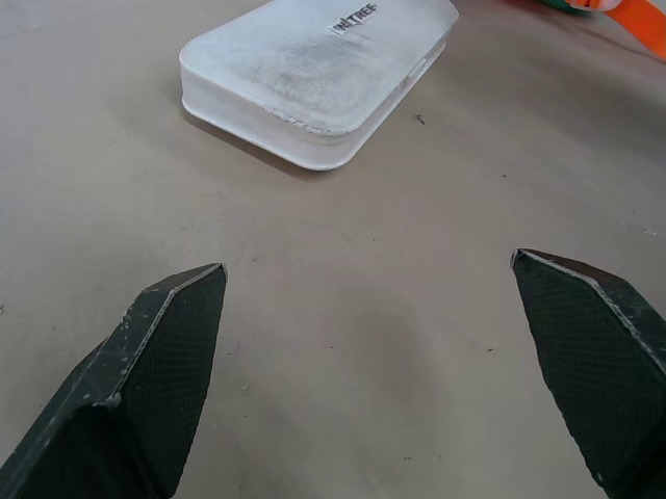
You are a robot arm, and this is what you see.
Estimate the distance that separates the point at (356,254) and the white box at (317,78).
3.1 inches
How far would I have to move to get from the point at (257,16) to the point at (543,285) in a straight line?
7.3 inches
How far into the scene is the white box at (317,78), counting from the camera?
7.0 inches
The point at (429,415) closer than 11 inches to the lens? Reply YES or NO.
YES
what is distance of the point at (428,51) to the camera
8.6 inches
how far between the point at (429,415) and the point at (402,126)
6.0 inches
